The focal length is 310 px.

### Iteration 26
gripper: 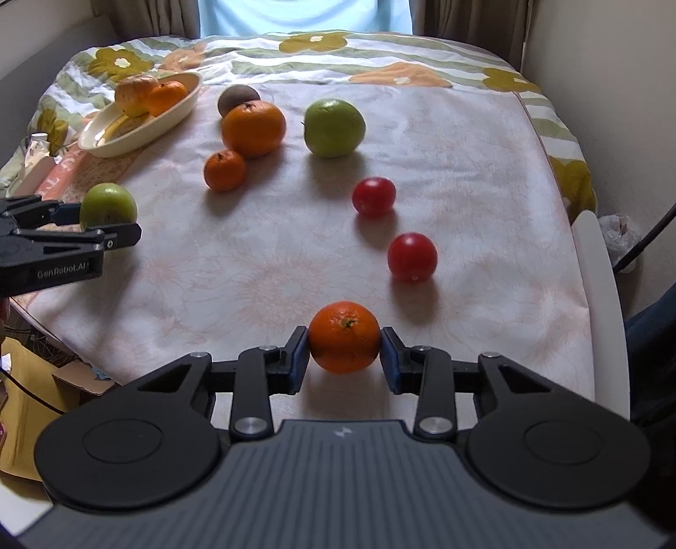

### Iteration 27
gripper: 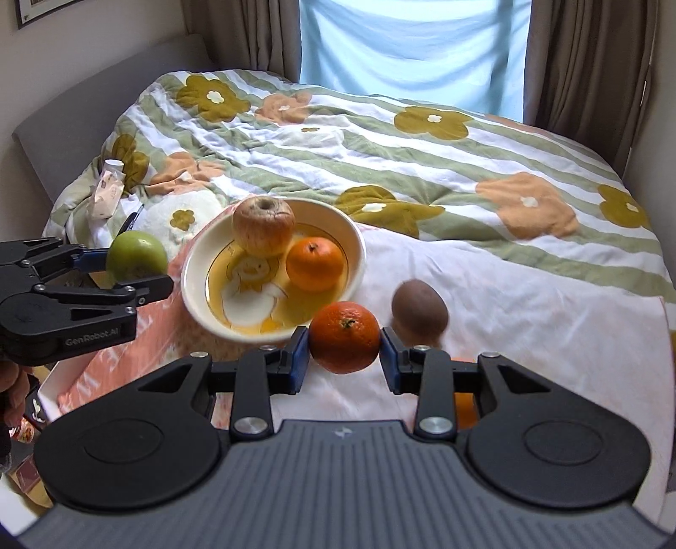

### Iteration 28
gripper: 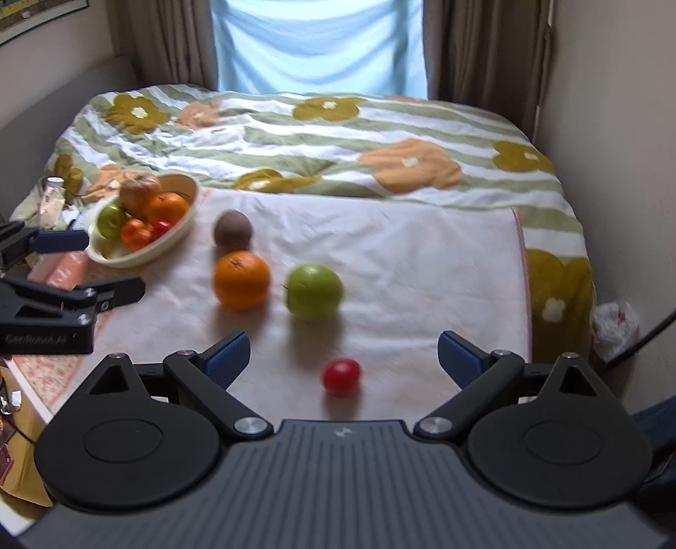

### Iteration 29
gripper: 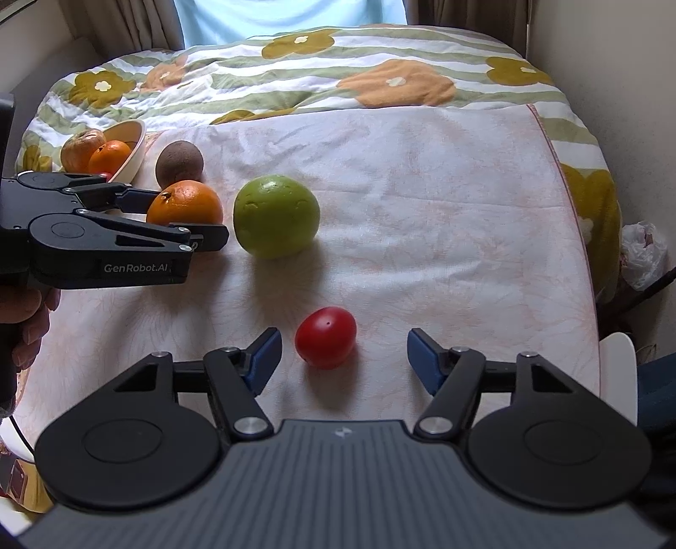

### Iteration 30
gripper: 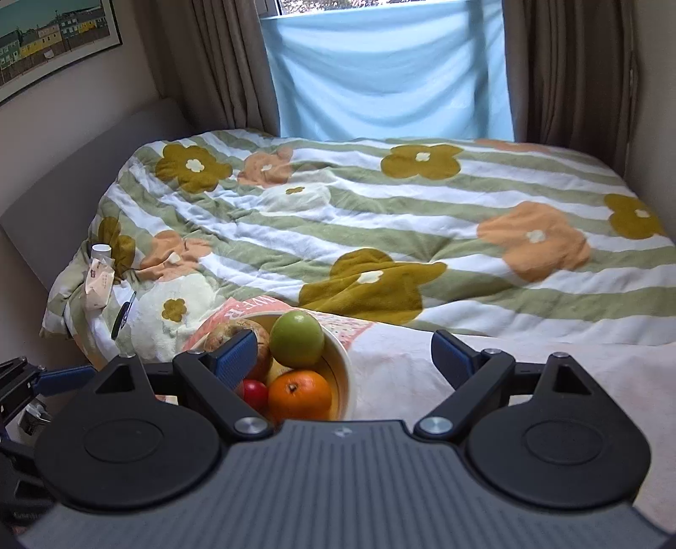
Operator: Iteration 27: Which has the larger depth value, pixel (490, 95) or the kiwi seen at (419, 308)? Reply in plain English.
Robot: Farther: pixel (490, 95)
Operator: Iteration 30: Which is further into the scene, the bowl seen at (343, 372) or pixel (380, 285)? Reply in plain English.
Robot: That's pixel (380, 285).
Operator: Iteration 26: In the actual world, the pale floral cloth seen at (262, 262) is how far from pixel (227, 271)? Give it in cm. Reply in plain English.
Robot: They're about 2.6 centimetres apart.
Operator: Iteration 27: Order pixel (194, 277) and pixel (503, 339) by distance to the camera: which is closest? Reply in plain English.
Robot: Pixel (503, 339) sits closer.
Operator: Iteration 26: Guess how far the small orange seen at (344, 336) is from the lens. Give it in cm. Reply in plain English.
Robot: It's roughly 12.5 centimetres from the lens.
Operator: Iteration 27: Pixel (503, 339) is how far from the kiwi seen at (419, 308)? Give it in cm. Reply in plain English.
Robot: Somewhere around 9.5 centimetres.
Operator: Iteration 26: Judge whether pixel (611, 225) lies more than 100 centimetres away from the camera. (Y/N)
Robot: N
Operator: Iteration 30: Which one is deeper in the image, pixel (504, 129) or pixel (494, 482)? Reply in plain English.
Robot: Pixel (504, 129) sits farther back.
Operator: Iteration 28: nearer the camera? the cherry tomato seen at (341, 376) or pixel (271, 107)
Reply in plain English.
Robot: That's the cherry tomato seen at (341, 376).
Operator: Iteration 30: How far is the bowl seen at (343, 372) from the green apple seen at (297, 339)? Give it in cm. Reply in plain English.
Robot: ~5.2 centimetres
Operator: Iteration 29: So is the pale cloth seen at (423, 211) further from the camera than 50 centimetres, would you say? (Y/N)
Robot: N
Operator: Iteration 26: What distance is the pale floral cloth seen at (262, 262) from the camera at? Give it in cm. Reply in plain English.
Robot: I'd say 21.0 centimetres.
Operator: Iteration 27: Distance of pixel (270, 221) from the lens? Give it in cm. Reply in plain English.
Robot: Estimated at 31.5 centimetres.
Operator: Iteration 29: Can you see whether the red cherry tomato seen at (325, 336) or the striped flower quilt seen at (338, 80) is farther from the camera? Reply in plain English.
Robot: The striped flower quilt, I'd say.
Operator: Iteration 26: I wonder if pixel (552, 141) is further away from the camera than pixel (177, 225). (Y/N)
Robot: Y
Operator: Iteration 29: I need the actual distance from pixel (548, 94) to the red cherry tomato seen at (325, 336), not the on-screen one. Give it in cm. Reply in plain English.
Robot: ~76.8 centimetres
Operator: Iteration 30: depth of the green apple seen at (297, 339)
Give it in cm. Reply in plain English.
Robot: Close to 27.9 centimetres.
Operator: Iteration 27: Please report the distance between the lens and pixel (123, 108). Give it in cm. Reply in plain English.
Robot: Approximately 96.0 centimetres.
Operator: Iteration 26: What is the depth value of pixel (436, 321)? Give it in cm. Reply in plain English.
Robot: 18.1 centimetres.
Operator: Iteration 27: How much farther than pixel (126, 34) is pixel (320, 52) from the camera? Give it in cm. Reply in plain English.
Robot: The gap is 46.7 centimetres.
